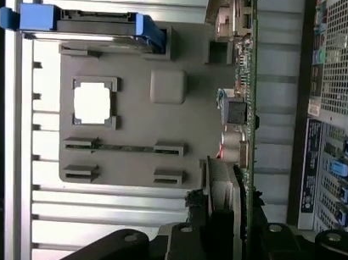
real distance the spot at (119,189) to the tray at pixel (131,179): 1.0 inches
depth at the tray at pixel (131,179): 17.2 inches
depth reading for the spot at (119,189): 17.7 inches
